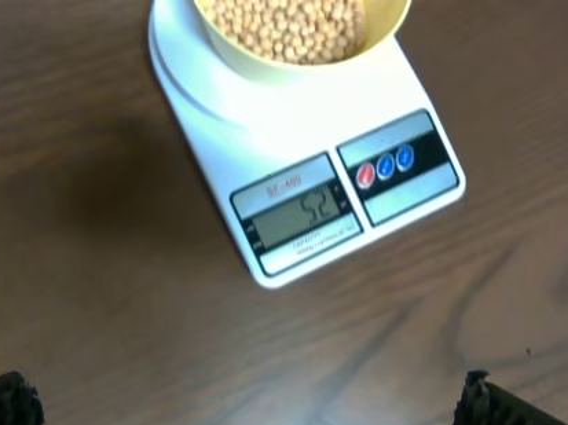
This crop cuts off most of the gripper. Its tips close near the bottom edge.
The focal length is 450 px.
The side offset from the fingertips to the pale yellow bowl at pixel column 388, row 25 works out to 0.072 m right.
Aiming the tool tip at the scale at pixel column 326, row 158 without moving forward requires 0.046 m right and 0.001 m up.
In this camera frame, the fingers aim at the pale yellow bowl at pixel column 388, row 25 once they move up.
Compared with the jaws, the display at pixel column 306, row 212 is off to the right.
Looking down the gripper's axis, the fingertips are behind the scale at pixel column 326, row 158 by 0.200 m.
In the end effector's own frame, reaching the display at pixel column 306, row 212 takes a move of 0.033 m right, 0.028 m down and 0.182 m forward.
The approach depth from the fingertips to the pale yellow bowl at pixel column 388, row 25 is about 0.190 m.
